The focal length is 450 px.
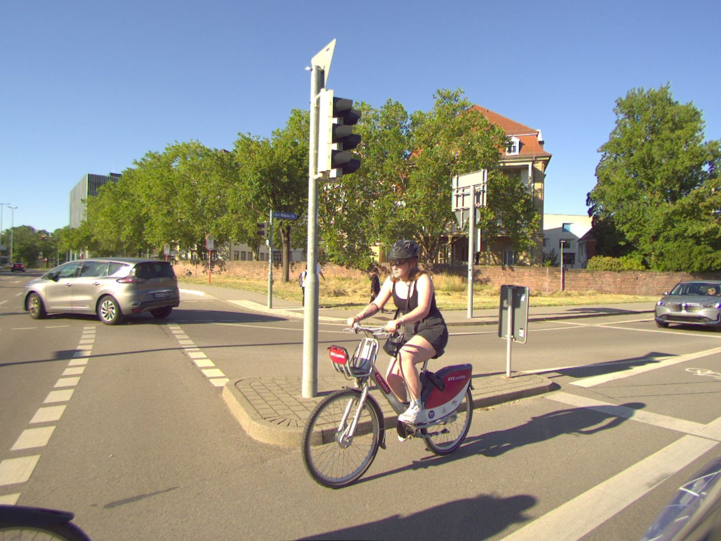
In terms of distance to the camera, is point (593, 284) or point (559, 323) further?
point (593, 284)

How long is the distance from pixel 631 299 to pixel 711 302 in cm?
1572

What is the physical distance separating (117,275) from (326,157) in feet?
28.0

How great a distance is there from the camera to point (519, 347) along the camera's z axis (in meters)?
9.78

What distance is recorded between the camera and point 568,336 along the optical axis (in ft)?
39.2

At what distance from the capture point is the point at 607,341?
11.2 meters

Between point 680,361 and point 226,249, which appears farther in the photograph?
point 226,249

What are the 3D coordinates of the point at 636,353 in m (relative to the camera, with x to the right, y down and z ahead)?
(5.51, 1.61, 9.38)

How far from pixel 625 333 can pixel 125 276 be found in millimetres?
13604

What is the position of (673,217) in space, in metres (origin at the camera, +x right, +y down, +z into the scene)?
(31.26, -5.13, 46.87)

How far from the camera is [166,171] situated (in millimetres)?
56825

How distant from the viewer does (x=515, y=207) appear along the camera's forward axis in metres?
42.9

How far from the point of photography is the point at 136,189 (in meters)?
62.1

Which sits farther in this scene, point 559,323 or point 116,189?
point 116,189

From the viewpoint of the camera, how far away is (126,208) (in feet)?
195

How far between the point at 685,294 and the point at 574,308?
603 centimetres

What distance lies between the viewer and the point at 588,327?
1469cm

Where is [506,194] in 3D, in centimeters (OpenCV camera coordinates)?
(1436, -728, 4533)

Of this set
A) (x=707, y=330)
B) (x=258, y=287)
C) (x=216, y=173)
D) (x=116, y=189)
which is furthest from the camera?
(x=116, y=189)

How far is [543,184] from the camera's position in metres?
54.8

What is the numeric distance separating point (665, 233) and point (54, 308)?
171 ft

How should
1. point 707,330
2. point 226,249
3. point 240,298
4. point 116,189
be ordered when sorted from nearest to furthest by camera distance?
point 707,330 → point 240,298 → point 116,189 → point 226,249

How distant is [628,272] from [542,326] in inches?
1314
